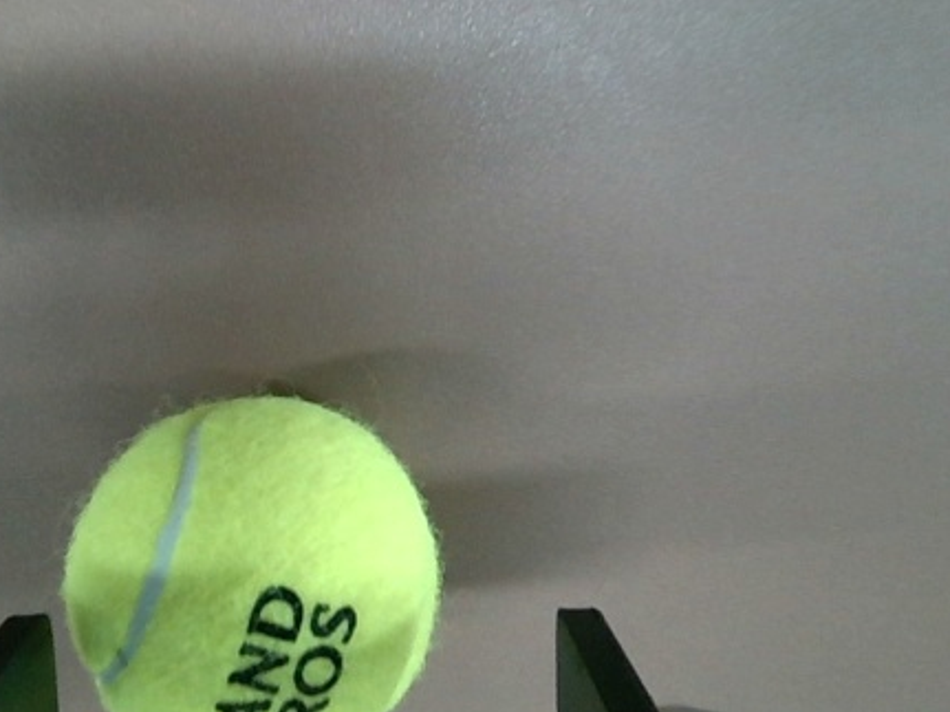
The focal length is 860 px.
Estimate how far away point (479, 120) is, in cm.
17.3
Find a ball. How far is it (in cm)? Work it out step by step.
Position in the image: (252, 572)
Edges: (79, 650), (430, 526)
Size in the image = √((430 − 79)² + (650 − 526)²) = 372 px
Actual size ≈ 6.3 cm
Depth = focal length × actual size ÷ size in the image = 860 × 6.3 ÷ 372 = 14.6 cm
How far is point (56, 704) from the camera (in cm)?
15.1
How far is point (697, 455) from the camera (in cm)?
19.3
